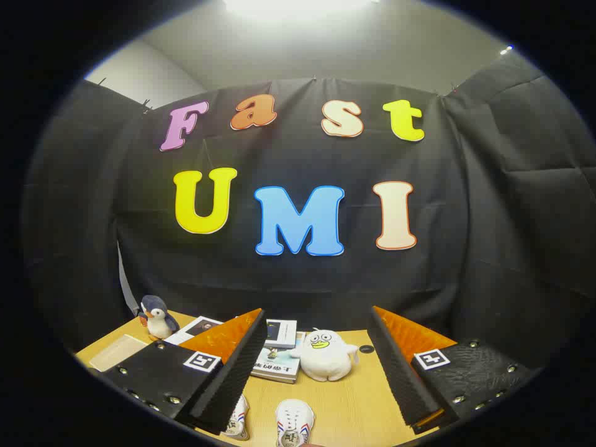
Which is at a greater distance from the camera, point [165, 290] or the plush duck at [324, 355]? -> point [165, 290]
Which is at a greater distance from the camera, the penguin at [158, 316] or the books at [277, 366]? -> the penguin
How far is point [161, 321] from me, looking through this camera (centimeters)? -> 54.5 centimeters
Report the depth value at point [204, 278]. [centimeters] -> 87.6 centimeters
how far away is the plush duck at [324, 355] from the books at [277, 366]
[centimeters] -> 14.4 centimeters
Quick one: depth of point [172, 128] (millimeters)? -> 925 millimeters
